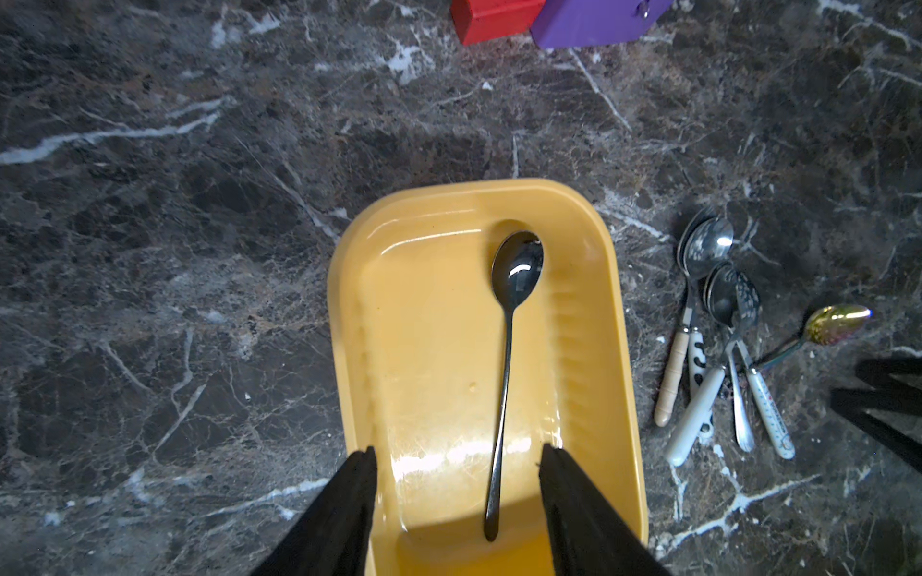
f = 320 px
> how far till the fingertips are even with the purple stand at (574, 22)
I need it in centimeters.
Estimated 23.1 centimeters.
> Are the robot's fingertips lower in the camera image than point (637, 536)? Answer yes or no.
No.
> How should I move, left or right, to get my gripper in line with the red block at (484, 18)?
I'm going with right.
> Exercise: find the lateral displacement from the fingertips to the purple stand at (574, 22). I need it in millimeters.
Probably 89 millimeters right.
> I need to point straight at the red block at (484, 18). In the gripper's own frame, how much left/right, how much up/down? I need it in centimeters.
It's 2.1 centimeters right and 13.8 centimeters up.
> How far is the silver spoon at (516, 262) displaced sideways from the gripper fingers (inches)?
Just about 1.7 inches right.
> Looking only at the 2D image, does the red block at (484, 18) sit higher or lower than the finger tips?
In the 2D image, the red block at (484, 18) appears higher than the finger tips.
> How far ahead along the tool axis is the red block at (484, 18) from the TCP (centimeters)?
Around 21.1 centimeters to go.
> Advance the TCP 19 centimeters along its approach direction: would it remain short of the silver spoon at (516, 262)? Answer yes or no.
No.
